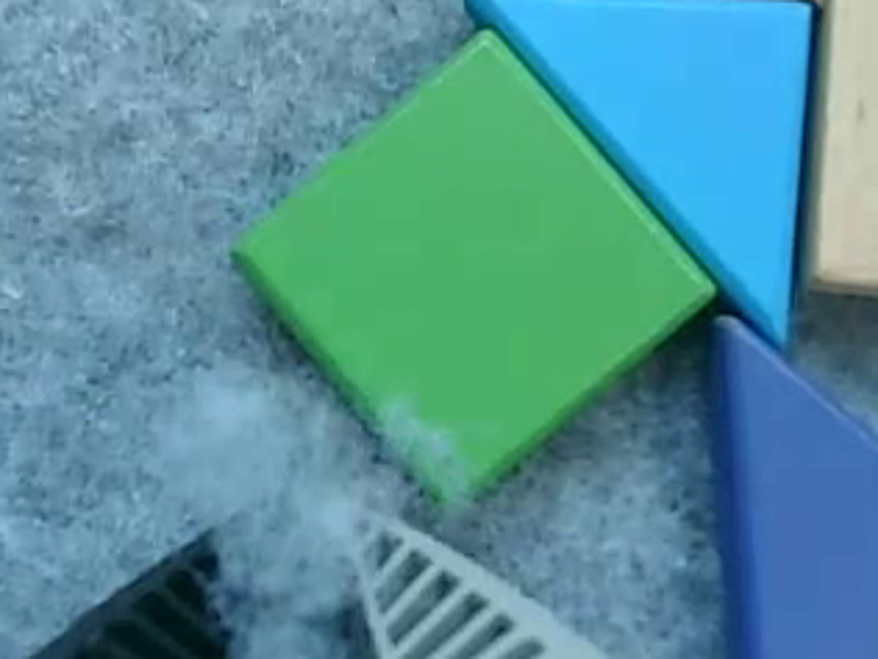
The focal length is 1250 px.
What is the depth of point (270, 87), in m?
0.133
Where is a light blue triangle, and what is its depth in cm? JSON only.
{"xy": [687, 87], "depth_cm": 12.1}
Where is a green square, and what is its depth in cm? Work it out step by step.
Location: (470, 268)
Opposite edges: (339, 385), (602, 159)
Apparent size = √((602 - 339)² + (385 - 159)²) = 347 px
Actual size ≈ 3.4 cm
Depth = focal length · actual size / apparent size = 1250 · 3.4 / 347 = 12.2 cm
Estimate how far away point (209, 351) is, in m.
0.132
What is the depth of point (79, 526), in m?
0.132
